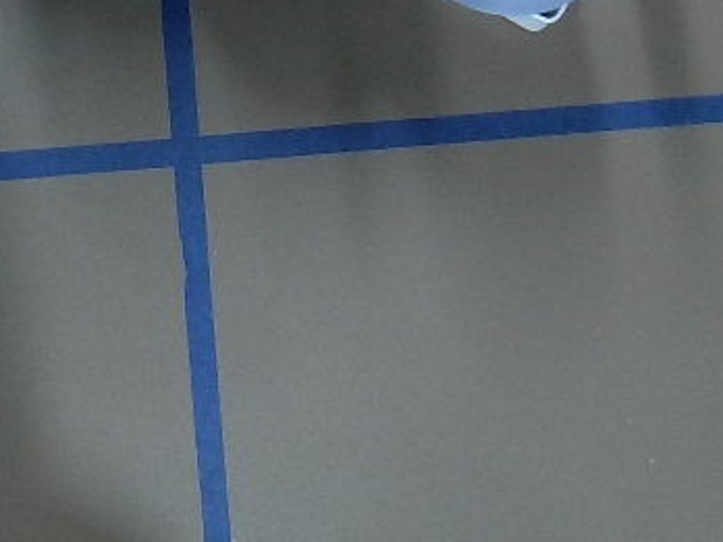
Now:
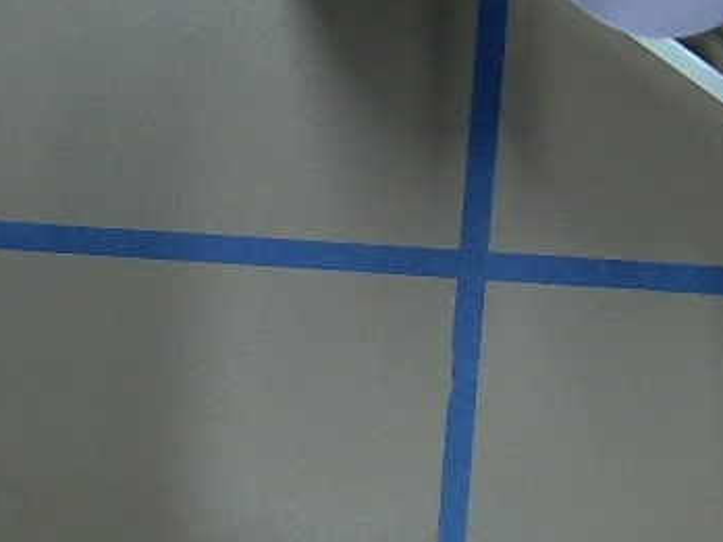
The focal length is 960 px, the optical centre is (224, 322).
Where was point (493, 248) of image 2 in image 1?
[203, 132]
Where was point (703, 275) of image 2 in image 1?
[405, 129]
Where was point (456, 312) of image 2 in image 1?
[177, 200]
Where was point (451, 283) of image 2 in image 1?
[169, 172]
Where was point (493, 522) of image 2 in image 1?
[244, 395]
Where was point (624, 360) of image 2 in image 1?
[343, 222]
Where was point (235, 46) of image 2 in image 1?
out of view
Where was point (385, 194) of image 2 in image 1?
[91, 94]
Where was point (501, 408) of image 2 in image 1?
[235, 285]
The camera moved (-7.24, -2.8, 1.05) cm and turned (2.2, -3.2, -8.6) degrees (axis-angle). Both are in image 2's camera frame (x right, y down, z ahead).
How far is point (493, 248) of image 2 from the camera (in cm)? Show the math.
In image 1: (203, 132)
Lens distortion: small
Without the rotation = (203, 132) rotated by (-2.2, 3.2, 8.6) degrees = (282, 173)
Shift in x = 282 - 493 = -211 px
Pixels from centre = 282 - 224 = 58 px
Depth = (focal length × move right - pixels from centre × move ahead) / shift = (960 × (-7.24) - 58 × 1.05) / (-211) = (-6950.4 - 60.9) / (-211) = -7011.3 / (-211) = 33.2 cm
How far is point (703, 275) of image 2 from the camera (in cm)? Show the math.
In image 1: (405, 129)
Lens distortion: small
Without the rotation = (405, 129) rotated by (-2.2, 3.2, 8.6) degrees = (484, 198)
Shift in x = 484 - 703 = -219 px
Pixels from centre = 484 - 224 = 260 px
Depth = (focal length × move right - pixels from centre × move ahead) / shift = (960 × (-7.24) - 260 × 1.05) / (-219) = (-6950.4 - 273) / (-219) = -7223.4 / (-219) = 33.0 cm
